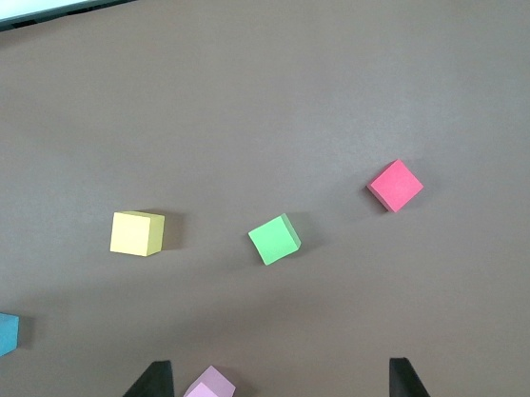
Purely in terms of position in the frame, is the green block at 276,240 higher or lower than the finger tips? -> In the frame, the green block at 276,240 appears higher than the finger tips.
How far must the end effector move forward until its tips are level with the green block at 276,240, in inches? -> About 16.3 in along the axis.
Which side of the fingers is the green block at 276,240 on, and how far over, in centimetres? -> 3.3 cm left to line up with the green block at 276,240.
